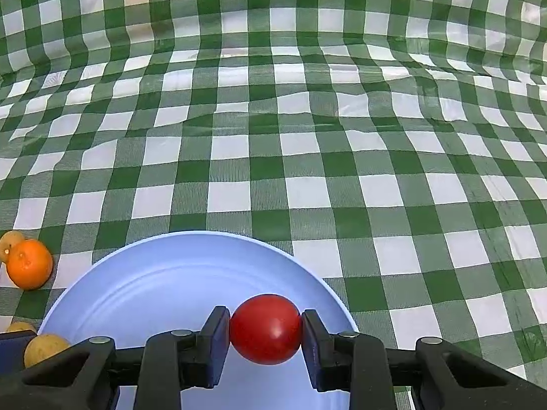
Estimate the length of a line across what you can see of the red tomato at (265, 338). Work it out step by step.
Physical size ≈ 2.7 cm
Edges: (265, 294), (265, 364)
Size in pixels = 364 − 294 = 70 px
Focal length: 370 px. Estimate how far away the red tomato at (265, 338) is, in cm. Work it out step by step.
Distance = focal length × physical size ÷ size in pixels = 370 × 2.7 ÷ 70 = 14.3 cm
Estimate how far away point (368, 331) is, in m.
0.226
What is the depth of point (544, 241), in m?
0.258
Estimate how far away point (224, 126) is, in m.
0.336
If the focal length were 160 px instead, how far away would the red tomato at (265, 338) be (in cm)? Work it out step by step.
Distance = focal length × physical size ÷ size in pixels = 160 × 2.7 ÷ 70 = 6.2 cm
